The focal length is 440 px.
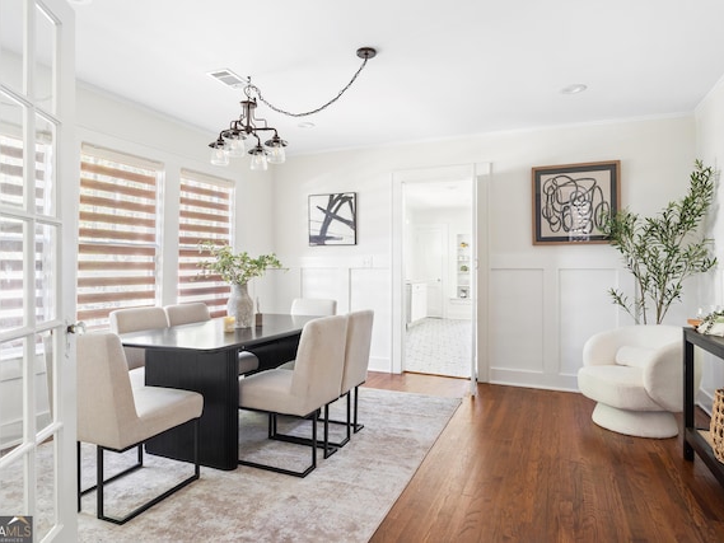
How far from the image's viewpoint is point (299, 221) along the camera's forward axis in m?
5.45

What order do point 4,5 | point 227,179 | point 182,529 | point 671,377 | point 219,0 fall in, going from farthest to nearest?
1. point 227,179
2. point 671,377
3. point 219,0
4. point 182,529
5. point 4,5

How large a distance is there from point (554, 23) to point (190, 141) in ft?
10.9

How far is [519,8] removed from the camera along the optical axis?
7.75 ft

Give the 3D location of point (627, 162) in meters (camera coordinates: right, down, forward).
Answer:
(2.42, -1.00, 4.06)

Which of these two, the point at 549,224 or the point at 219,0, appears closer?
the point at 219,0

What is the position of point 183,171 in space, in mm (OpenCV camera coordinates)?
(-1731, -975, 4292)

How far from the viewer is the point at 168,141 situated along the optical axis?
4.09 m

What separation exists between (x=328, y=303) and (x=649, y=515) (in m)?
2.68

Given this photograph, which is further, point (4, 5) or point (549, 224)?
point (549, 224)

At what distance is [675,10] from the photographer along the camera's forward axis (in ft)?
7.81

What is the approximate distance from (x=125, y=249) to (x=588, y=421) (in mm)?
3921

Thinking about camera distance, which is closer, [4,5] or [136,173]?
[4,5]

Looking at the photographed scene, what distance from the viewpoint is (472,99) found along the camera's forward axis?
3648 mm

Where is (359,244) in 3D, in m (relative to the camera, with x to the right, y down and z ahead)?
(-0.03, -0.31, 5.12)

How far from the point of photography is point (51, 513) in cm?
142

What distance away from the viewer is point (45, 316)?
140cm

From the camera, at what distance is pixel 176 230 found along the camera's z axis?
4159mm

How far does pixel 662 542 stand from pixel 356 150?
4.33 m

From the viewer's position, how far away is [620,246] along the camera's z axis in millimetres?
3929

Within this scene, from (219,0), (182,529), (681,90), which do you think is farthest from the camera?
(681,90)

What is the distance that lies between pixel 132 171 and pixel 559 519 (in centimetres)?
390

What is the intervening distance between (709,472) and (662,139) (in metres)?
2.82
